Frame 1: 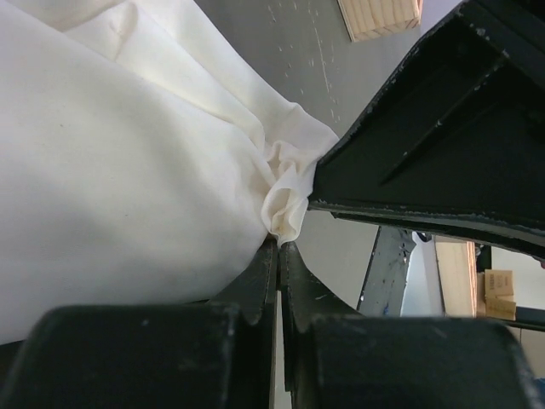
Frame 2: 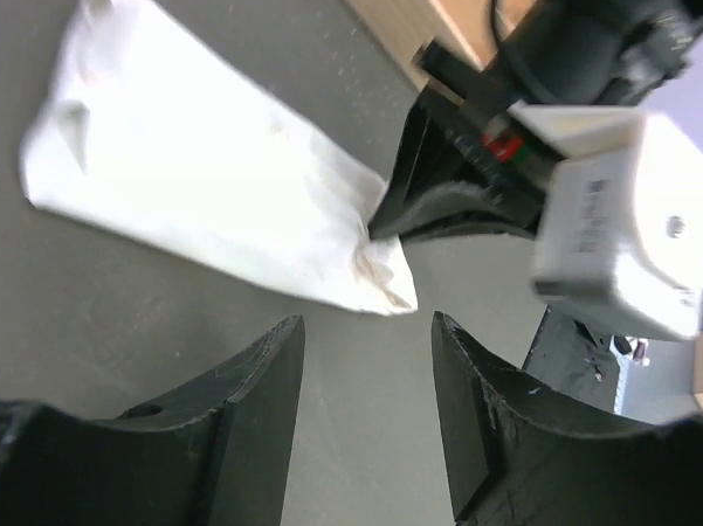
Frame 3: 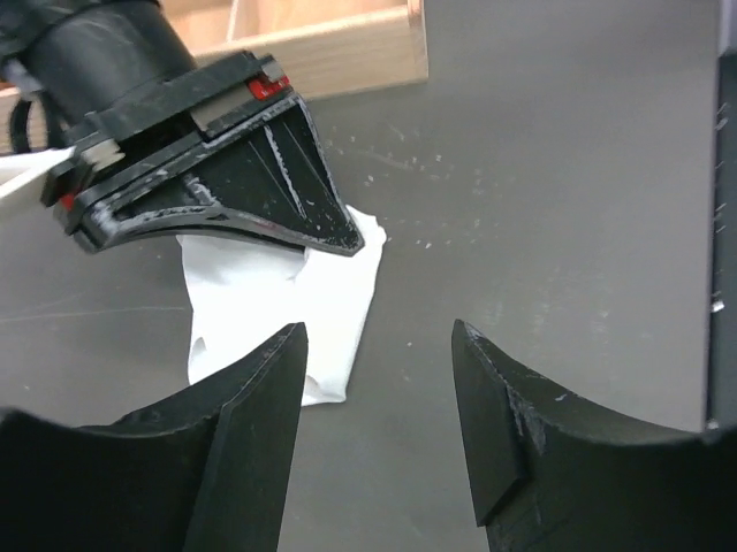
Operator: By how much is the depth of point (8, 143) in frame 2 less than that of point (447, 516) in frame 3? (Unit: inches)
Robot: 1.3 in
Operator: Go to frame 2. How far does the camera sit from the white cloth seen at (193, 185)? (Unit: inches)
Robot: around 8.0 in
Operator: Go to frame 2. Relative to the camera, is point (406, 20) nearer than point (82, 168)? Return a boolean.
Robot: false
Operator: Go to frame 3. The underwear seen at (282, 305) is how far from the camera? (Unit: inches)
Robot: around 9.3 in
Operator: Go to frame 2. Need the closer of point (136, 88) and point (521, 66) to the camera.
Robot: point (521, 66)
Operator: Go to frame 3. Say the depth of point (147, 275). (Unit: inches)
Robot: around 10.9 in
